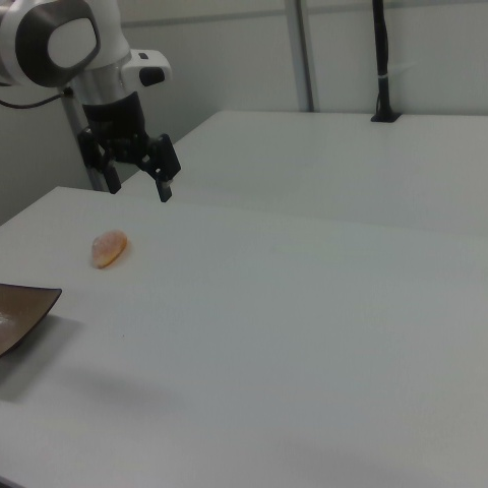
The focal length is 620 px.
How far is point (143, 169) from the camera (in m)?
0.864
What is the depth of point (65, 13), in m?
0.675
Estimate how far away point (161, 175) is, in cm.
87.0
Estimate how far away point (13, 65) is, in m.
0.668
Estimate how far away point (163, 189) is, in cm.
89.0
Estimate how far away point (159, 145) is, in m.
0.832
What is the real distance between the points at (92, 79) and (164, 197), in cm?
20.1
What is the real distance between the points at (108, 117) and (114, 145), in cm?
6.7
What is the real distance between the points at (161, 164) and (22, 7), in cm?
26.6
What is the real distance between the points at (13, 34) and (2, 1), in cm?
6.4
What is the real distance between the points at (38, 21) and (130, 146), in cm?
23.2
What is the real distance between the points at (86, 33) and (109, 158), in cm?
21.6
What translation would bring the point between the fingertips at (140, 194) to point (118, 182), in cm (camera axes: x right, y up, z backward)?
-3.7, 2.0, -1.6
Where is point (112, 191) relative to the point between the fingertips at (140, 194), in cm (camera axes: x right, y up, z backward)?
-4.4, 0.5, -0.7
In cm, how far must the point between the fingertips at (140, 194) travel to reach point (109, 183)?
5.0
